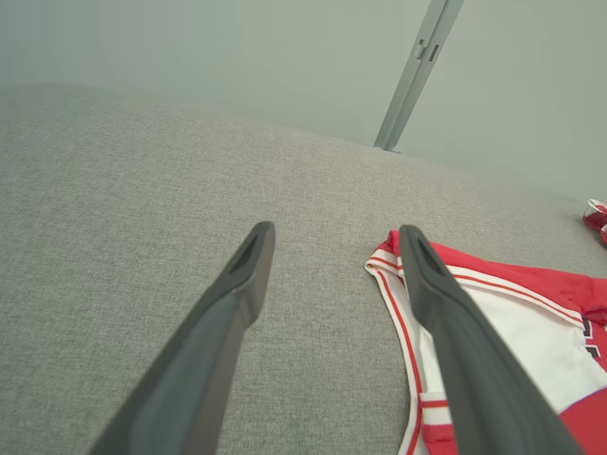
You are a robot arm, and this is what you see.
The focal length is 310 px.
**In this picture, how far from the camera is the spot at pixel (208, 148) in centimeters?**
33.1

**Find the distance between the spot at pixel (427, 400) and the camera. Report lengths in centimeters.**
18.8

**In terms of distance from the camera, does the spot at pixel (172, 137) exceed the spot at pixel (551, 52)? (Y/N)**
N

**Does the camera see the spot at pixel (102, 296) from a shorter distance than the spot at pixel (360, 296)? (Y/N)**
Y

